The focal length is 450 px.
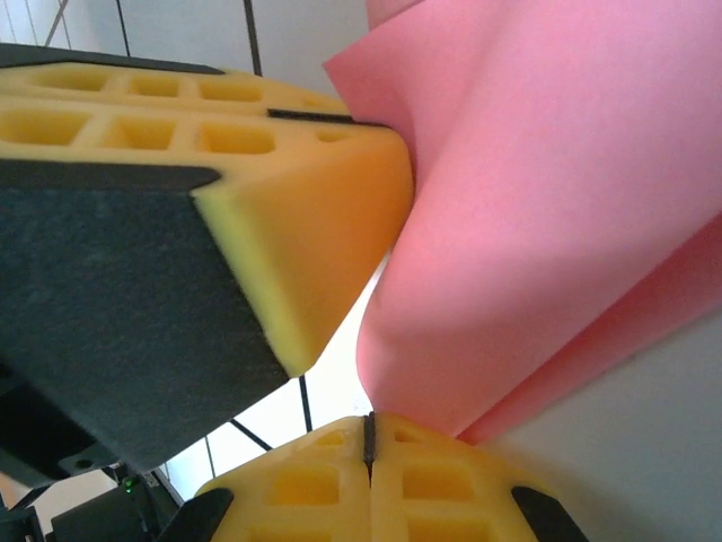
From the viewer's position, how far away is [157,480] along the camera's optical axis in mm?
328

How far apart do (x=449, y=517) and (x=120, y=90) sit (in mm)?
80

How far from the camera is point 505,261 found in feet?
0.21

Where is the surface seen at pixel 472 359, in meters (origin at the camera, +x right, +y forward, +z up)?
(0.019, 0.077, -0.014)

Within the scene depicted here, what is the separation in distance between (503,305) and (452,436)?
0.03 meters

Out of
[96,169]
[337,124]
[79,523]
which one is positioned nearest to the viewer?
[96,169]

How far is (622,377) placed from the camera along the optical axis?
0.06m

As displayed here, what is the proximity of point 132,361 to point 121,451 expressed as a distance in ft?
0.07

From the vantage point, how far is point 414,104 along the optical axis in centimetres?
7.3

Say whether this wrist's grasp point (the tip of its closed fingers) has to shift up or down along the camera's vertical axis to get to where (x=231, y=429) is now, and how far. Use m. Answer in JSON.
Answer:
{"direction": "down", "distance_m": 0.031}

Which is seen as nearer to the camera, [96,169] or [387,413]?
[96,169]

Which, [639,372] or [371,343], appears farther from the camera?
[371,343]

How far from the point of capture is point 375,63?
0.07 metres

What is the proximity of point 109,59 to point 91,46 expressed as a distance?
0.584 feet

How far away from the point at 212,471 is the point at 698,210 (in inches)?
9.28

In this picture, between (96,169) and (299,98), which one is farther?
(299,98)

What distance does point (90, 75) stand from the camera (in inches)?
2.90

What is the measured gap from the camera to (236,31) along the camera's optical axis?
11.6 centimetres

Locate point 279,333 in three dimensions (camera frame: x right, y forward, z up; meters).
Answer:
(-0.012, 0.063, -0.008)

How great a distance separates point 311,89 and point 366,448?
75mm

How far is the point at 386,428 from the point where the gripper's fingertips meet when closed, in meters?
0.01

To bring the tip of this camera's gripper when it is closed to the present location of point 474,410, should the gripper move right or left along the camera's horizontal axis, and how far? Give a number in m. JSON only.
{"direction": "right", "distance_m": 0.019}

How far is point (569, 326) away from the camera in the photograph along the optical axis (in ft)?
0.21

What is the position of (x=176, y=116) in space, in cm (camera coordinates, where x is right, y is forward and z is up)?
(-2.6, 6.3, 2.3)

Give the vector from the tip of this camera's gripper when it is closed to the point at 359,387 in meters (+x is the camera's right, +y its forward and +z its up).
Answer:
(-0.002, 0.017, 0.007)

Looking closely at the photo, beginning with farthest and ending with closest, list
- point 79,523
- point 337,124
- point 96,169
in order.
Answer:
1. point 79,523
2. point 337,124
3. point 96,169

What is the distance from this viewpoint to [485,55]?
0.06 m
